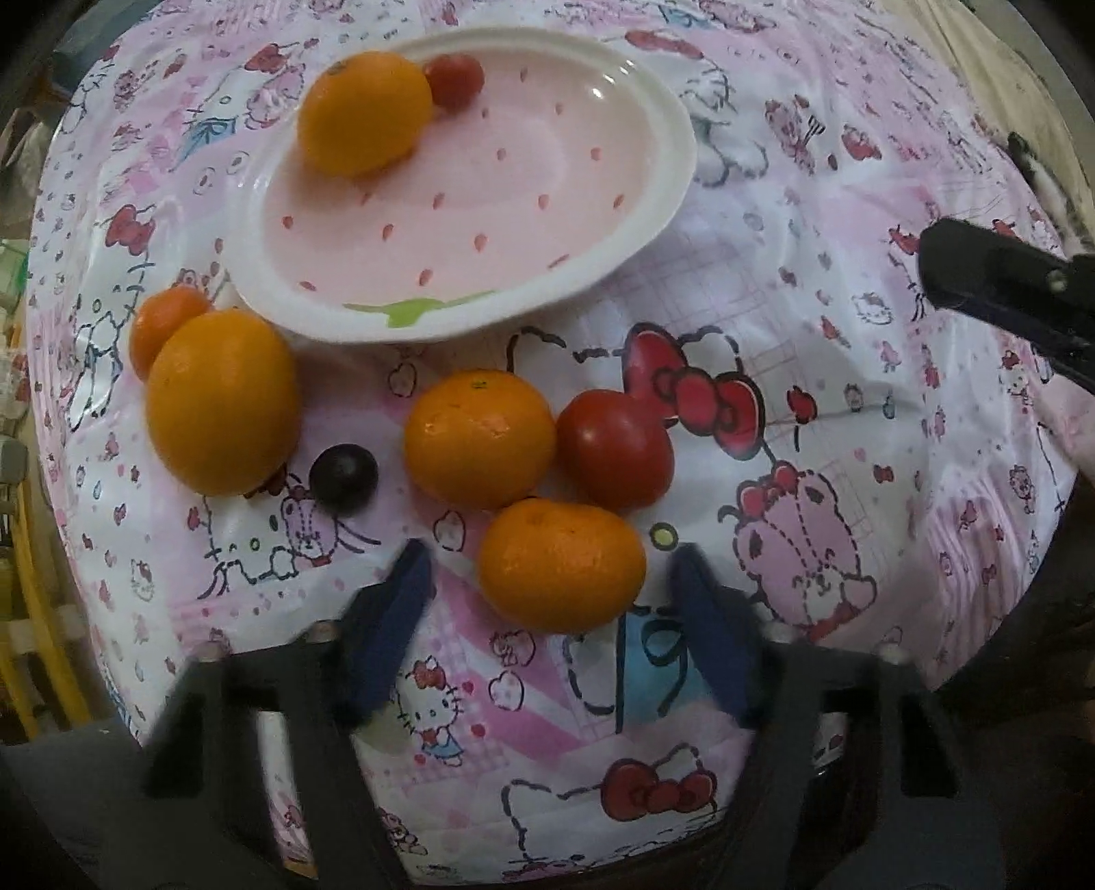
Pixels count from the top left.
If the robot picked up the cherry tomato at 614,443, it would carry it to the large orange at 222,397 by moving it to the left in the frame.
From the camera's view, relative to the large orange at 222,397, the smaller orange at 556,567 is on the right.
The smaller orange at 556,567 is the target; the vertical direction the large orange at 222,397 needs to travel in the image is down.
